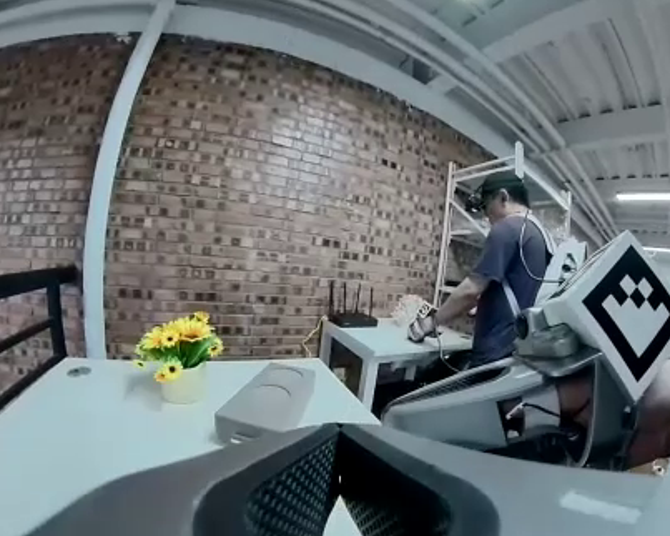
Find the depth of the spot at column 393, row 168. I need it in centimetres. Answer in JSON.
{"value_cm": 165.7}
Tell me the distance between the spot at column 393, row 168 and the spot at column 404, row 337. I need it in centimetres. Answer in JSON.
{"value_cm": 111.9}
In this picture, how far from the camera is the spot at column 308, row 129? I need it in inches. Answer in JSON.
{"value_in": 55.6}
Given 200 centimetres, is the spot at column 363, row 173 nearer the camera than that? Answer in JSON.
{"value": true}
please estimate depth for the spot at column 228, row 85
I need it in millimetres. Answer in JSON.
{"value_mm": 1210}
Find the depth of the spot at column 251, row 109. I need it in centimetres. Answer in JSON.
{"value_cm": 127.2}
